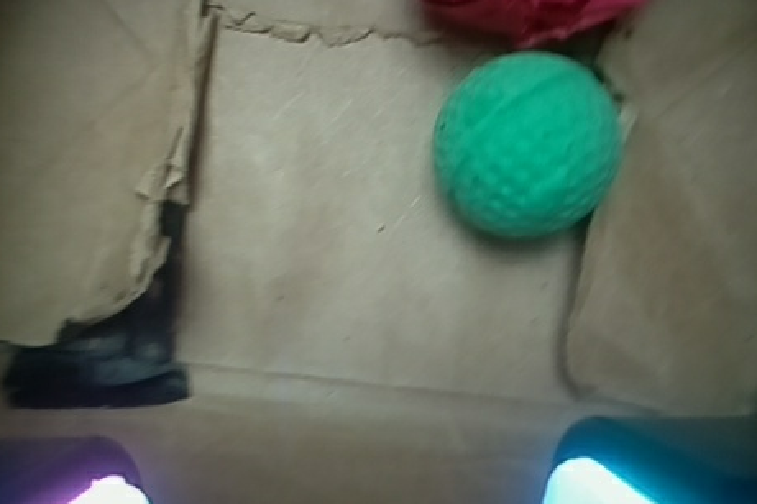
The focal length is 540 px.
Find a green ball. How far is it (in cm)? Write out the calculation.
Position in the image: (526, 135)
Opposite edges: (434, 145), (621, 145)
Size in pixels = 621 - 434 = 187 px
Physical size: about 3.7 cm
Distance = focal length * physical size / size in pixels = 540 * 3.7 / 187 = 10.7 cm
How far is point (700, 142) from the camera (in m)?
0.127
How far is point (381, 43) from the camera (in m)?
0.134
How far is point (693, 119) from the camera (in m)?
0.126
